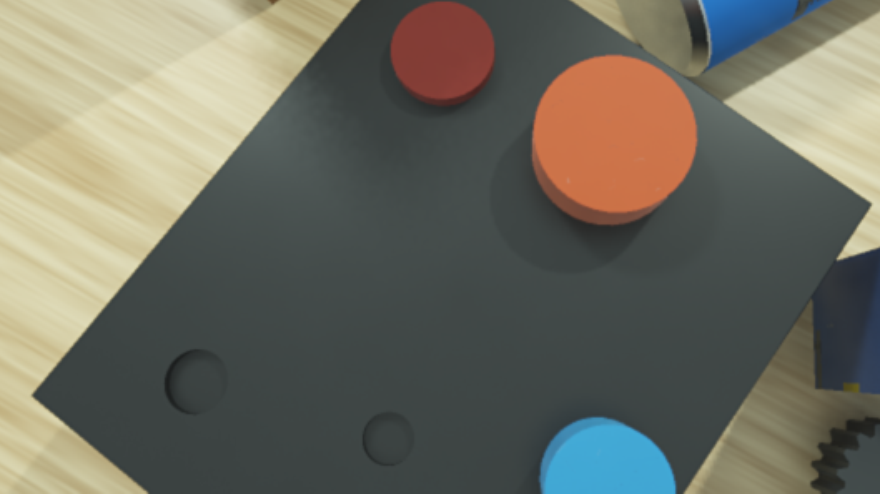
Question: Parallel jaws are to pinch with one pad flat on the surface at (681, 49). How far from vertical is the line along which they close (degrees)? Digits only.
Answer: 90

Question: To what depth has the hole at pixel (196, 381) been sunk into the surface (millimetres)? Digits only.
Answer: 4

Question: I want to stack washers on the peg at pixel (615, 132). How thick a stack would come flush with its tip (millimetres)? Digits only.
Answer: 20

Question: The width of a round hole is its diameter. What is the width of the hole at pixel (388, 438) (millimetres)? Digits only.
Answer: 14

